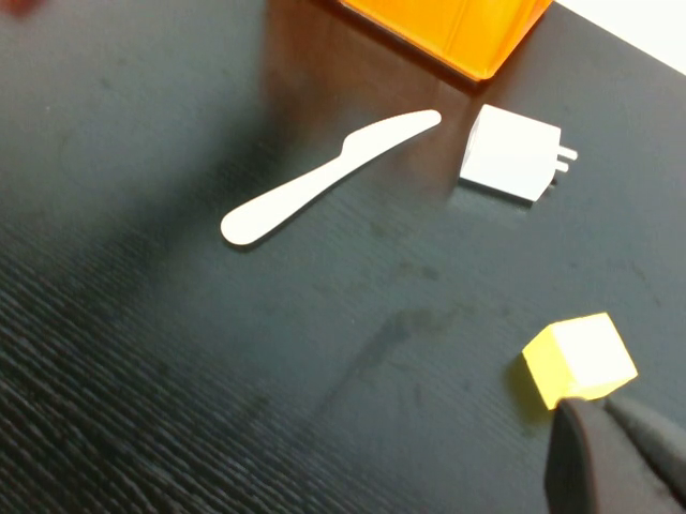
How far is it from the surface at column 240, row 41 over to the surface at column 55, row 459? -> 0.291 m.
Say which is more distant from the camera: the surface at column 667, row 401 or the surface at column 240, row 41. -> The surface at column 240, row 41.
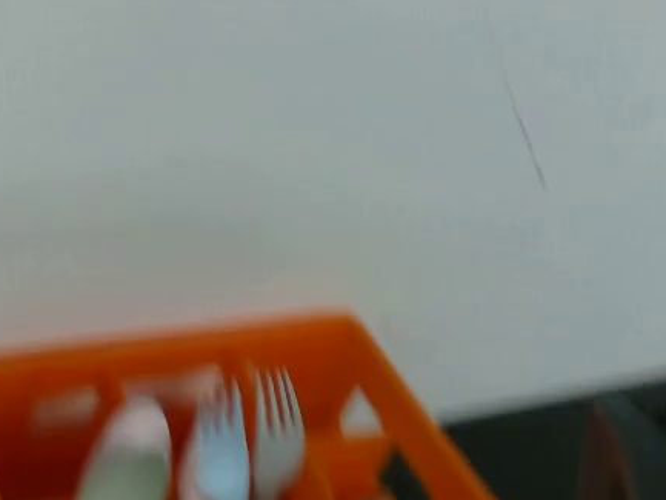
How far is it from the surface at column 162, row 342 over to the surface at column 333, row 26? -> 0.169 m.
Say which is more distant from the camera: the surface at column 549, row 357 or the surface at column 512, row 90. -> The surface at column 549, row 357.
